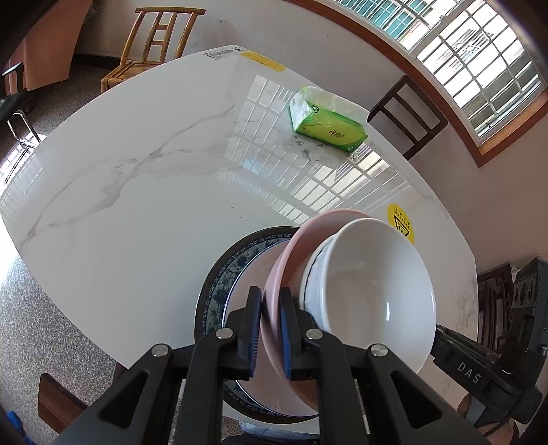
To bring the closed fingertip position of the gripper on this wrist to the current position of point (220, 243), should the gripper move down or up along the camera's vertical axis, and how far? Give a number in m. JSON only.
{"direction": "up", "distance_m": 0.028}

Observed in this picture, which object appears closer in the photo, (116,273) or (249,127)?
(116,273)

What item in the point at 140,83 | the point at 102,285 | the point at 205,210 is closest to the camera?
the point at 102,285

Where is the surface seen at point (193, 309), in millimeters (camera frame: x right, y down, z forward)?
(-70, 67, 175)

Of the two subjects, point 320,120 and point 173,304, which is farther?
point 320,120

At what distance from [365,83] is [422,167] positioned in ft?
2.06

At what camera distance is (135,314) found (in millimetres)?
151

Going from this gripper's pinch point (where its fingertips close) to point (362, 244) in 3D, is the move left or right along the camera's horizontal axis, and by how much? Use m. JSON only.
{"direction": "right", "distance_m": 0.070}

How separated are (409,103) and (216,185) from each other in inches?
44.32

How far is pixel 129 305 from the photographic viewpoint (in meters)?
0.15

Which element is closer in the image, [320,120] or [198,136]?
[198,136]

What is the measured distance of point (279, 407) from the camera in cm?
12.6

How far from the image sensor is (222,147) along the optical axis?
10.06 inches

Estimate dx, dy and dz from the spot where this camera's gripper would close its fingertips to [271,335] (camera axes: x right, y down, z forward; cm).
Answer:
(0.1, 1.7, -3.0)

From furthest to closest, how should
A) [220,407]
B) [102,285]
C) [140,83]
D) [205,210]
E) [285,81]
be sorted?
[285,81] > [140,83] > [205,210] > [102,285] > [220,407]

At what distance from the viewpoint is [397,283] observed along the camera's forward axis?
153mm

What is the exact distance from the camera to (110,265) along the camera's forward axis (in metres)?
0.15

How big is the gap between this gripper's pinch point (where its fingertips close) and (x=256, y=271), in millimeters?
37

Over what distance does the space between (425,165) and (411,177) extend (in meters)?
0.78

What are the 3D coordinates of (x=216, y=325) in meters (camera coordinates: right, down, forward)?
(-0.042, 0.070, 0.152)

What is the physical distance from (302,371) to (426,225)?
1.772 ft

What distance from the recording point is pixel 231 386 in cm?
13.6

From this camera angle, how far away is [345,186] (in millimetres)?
326

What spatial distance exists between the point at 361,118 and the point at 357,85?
0.77 m

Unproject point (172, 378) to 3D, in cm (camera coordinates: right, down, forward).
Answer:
(-3.6, 5.2, 5.8)

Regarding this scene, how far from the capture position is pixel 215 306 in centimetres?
15.7

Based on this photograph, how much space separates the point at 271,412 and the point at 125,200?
0.25 meters
